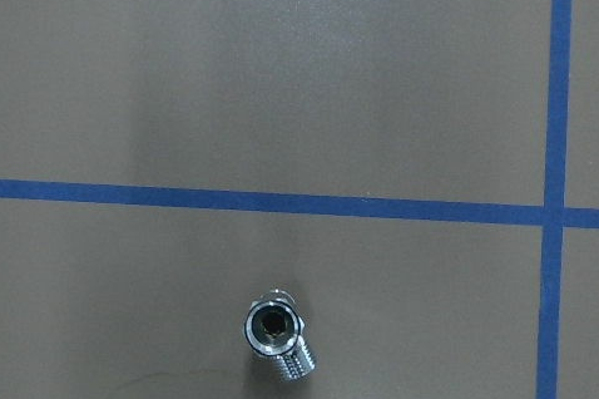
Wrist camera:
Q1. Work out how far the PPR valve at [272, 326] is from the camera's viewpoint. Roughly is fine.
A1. 26 centimeters

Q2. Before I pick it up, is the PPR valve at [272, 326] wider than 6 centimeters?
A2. nope

